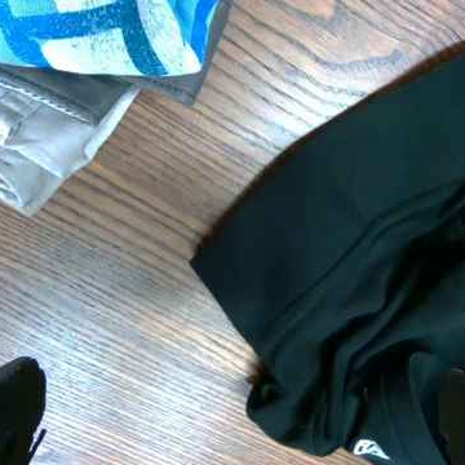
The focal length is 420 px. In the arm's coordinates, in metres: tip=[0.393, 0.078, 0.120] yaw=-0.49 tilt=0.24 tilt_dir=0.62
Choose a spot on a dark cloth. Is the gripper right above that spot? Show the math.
Dark cloth: pixel (420, 256)
Spot straight below the gripper: (218, 245)
Offset right in the image ~ 0.103 m
Offset up in the image ~ -0.005 m
Image right, in the arm's axes = (cos(yaw), sin(yaw)) = (cos(-0.49), sin(-0.49)) = (0.882, -0.471)
Image up, in the arm's axes = (-sin(yaw), cos(yaw)) = (0.471, 0.882)
Move = offset right * image right + offset up * image up = 0.103 * (0.882, -0.471) + (-0.005) * (0.471, 0.882) = (0.088, -0.053) m
Target = tip + move = (0.393, 0.078) + (0.088, -0.053) = (0.481, 0.025) m
Length of the move = sqrt(0.088**2 + (-0.053)**2) = 0.103 m
Lined up (within 0.02 m)? 0.103 >= 0.02, so no
